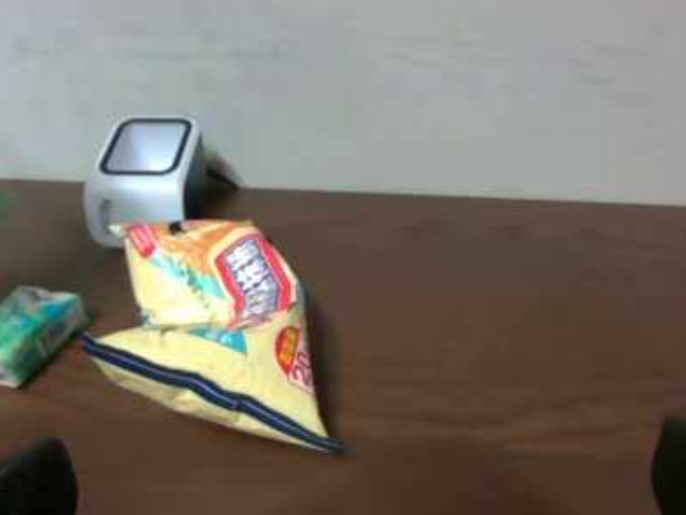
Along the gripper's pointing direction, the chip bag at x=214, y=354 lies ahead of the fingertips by 6.5 in.
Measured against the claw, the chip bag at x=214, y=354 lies left.
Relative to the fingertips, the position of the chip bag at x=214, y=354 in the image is higher.
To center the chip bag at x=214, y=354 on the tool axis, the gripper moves 2.7 in to the left and 3.2 in down.
